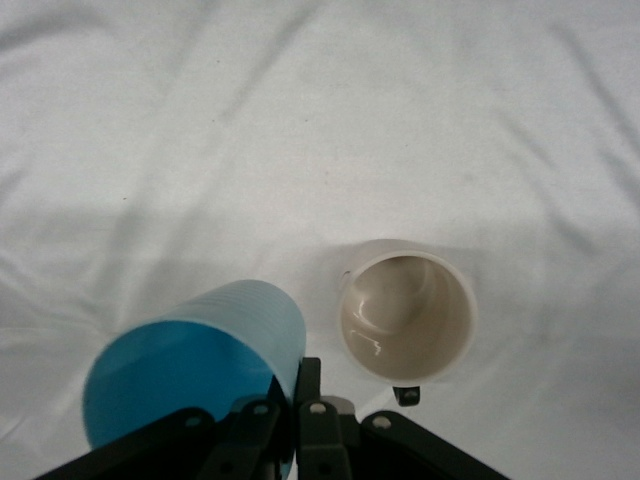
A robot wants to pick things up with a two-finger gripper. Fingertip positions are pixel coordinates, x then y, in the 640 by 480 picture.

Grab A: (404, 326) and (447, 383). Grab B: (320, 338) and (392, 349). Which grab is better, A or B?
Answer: A

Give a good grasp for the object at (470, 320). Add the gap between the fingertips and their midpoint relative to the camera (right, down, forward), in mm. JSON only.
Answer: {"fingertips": [[373, 317], [478, 295]], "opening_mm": 75, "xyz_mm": [73, 44, 276]}

